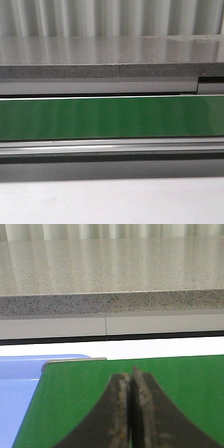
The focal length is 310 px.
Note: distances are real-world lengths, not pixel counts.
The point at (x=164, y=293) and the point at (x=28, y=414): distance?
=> 12.7 inches
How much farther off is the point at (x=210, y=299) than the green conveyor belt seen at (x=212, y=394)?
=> 9.1 inches
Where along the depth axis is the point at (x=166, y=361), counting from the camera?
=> 14.7 inches
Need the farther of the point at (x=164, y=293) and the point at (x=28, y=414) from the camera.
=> the point at (x=164, y=293)
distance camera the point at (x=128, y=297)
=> 21.4 inches
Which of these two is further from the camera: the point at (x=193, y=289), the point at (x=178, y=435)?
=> the point at (x=193, y=289)
